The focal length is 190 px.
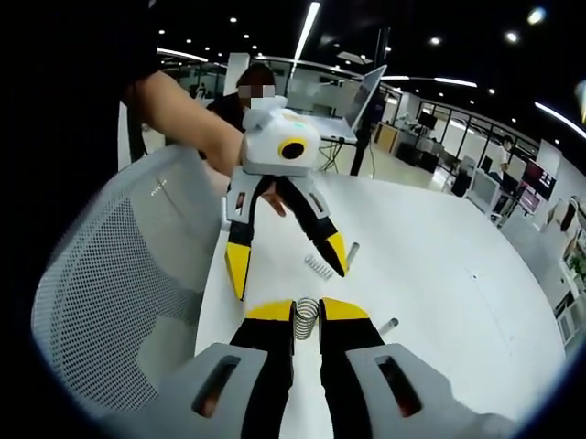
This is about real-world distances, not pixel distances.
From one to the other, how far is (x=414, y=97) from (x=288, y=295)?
6968 mm

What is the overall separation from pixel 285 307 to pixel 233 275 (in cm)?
7.5

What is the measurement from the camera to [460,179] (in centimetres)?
344.3

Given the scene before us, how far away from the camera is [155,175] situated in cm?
21.2

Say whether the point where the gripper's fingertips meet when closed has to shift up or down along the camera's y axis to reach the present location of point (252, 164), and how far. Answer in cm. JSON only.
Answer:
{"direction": "up", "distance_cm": 11.3}

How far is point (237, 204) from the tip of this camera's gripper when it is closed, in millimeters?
111

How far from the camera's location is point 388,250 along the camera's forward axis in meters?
0.377

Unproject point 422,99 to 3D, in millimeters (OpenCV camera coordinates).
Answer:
(3967, -3817, 4571)

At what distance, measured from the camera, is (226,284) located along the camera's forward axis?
9.92 inches

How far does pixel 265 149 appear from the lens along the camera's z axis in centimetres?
17.2

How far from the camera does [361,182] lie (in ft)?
2.125

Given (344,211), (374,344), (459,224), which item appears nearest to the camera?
(374,344)

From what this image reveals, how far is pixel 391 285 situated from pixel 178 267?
341 millimetres

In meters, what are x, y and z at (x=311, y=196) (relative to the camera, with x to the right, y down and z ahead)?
(0.012, -0.023, 0.220)

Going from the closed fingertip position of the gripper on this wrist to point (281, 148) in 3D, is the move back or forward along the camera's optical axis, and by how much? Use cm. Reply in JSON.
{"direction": "forward", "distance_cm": 4.6}

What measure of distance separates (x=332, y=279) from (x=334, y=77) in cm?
586.1

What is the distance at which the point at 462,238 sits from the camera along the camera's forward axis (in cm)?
47.3

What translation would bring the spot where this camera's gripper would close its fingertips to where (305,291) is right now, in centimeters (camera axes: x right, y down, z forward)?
(0.2, 4.8, 14.4)

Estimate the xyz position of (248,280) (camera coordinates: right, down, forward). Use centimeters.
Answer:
(-7.7, 9.4, 26.7)

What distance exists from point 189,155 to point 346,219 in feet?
1.175

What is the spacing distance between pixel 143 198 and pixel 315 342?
0.285 metres

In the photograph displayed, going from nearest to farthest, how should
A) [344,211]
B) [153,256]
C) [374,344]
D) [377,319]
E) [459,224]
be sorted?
[374,344]
[153,256]
[377,319]
[344,211]
[459,224]

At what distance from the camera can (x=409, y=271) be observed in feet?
1.088

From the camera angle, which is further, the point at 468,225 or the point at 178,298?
the point at 468,225

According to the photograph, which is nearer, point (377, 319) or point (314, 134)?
point (314, 134)

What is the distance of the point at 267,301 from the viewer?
245 mm
